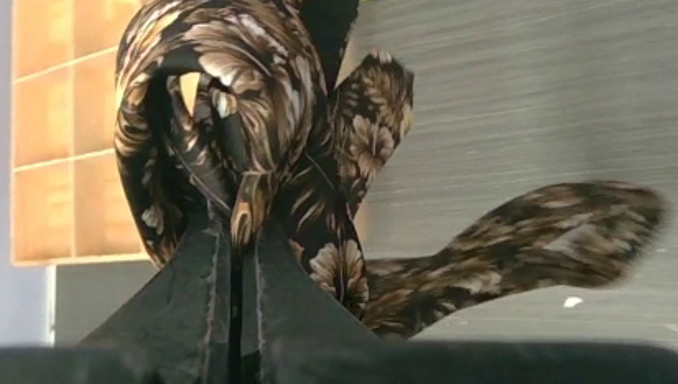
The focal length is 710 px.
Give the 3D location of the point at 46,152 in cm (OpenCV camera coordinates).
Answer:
(-34.6, -4.6, 80.8)

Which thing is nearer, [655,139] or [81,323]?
[655,139]

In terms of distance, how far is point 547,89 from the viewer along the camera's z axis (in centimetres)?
54.7

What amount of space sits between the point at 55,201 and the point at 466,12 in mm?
502

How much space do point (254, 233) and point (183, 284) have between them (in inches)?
1.07

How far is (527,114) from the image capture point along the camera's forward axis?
554 millimetres

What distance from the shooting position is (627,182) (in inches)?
20.31

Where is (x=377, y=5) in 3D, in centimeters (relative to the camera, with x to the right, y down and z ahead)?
(3.3, -16.3, 62.3)

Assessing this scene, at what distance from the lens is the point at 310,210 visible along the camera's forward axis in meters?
0.14

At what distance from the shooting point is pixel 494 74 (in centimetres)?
56.8

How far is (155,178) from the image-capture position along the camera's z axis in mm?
135

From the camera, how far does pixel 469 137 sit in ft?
1.89

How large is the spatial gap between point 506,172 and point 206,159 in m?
0.46

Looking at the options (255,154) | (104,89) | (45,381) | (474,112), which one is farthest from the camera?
(104,89)

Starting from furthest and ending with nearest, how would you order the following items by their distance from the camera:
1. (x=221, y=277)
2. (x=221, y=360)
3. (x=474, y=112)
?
1. (x=474, y=112)
2. (x=221, y=277)
3. (x=221, y=360)

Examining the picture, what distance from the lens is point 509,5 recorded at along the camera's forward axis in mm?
564

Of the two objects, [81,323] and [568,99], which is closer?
[568,99]

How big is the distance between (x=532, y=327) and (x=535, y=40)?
213mm

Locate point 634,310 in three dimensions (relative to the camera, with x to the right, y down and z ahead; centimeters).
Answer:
(19.7, 7.9, 51.1)

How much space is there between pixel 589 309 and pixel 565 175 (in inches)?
3.73

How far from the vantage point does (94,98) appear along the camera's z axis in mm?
774

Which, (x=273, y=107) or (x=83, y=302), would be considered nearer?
(x=273, y=107)
